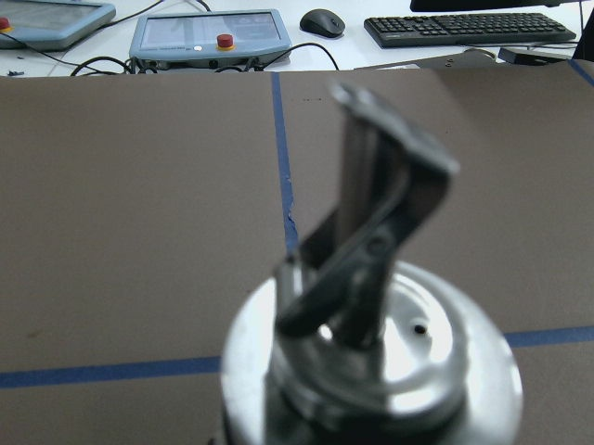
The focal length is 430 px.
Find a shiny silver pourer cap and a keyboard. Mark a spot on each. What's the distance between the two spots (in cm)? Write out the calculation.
Shiny silver pourer cap: at (371, 370), depth ~ 13.8 cm
Keyboard: at (464, 28), depth ~ 93.0 cm
Difference in the image plane ~ 57.6 cm
Depth difference = 93.0 - 13.8 = 79.2 cm
Distance = sqrt(difference in the image plane**2 + depth difference**2) = sqrt(57.6**2 + 79.2**2) = 97.9 cm
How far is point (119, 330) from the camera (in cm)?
26.8
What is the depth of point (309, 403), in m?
0.136
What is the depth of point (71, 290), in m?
0.290
